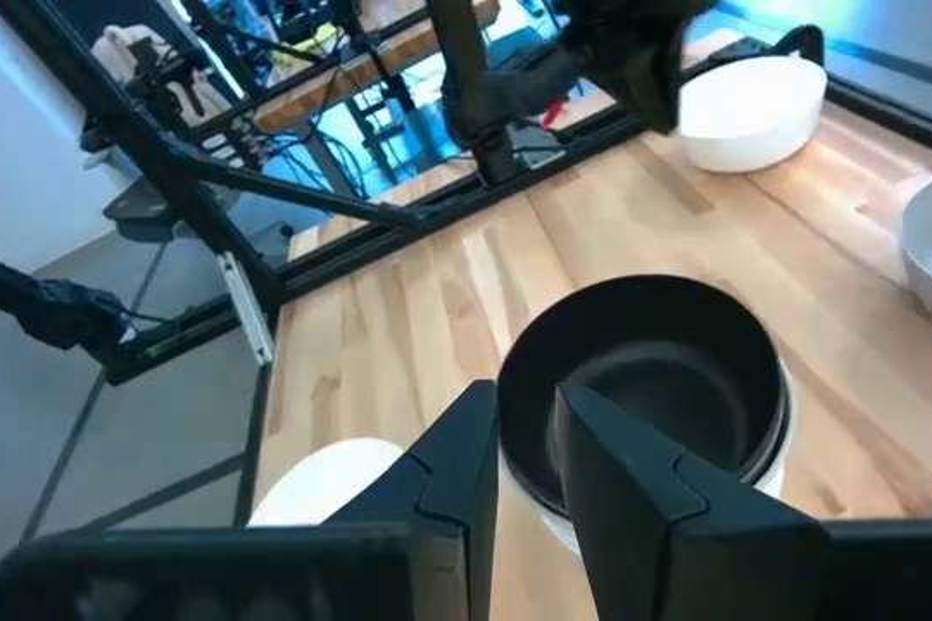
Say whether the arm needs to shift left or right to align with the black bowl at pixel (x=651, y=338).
right
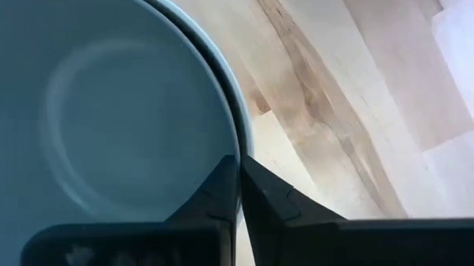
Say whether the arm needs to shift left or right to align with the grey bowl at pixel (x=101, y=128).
left
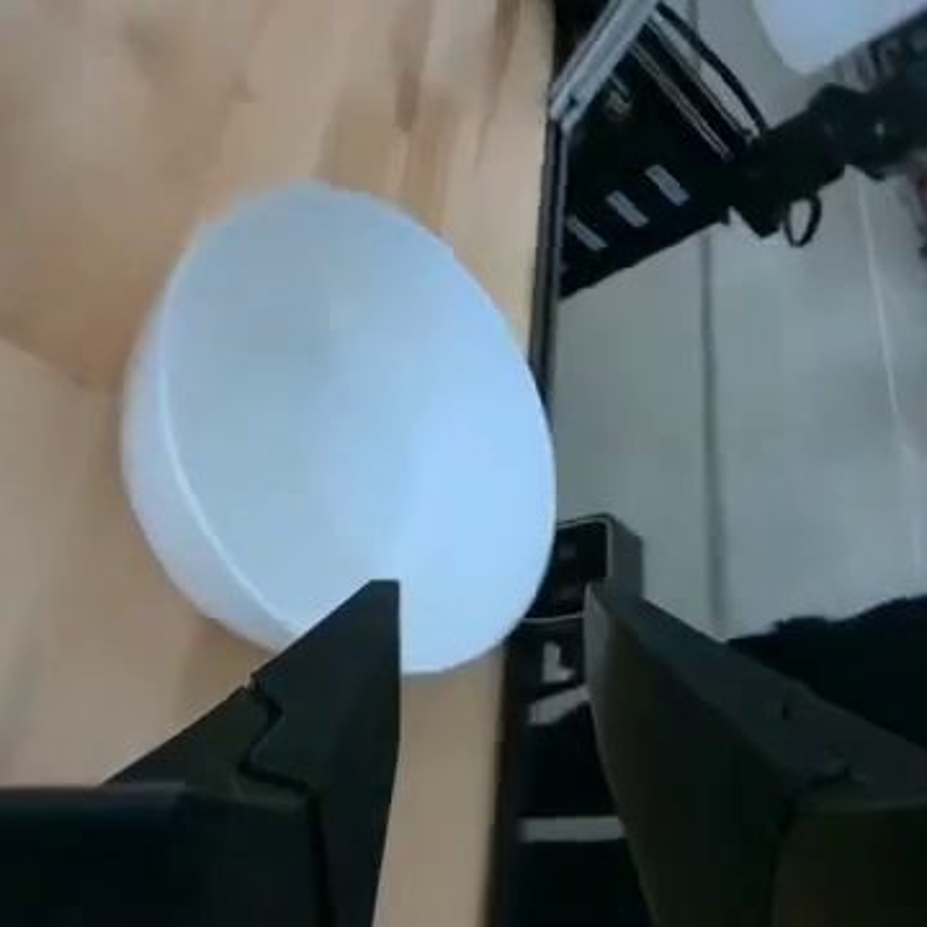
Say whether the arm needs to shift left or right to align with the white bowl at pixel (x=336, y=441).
left
